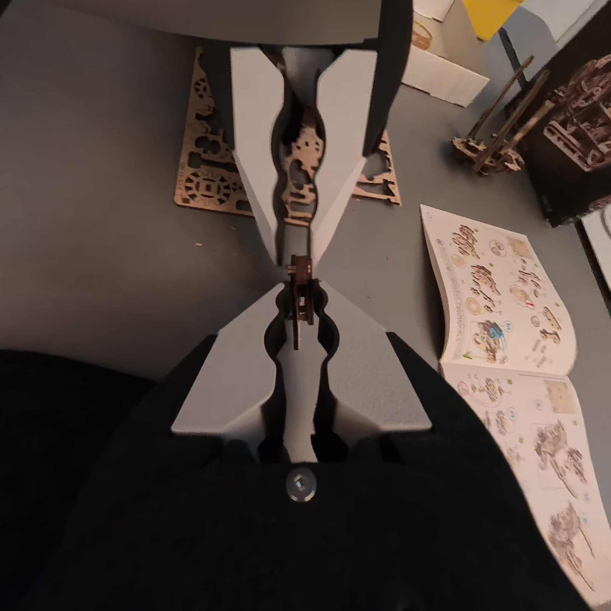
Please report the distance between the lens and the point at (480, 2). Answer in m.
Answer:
0.368
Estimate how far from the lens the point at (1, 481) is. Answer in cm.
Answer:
9.6
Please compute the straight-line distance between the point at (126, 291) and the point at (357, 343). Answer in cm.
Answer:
13.6
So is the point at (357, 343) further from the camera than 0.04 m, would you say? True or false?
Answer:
true
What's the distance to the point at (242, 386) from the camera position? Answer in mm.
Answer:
75
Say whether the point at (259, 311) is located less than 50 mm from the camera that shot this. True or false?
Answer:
false
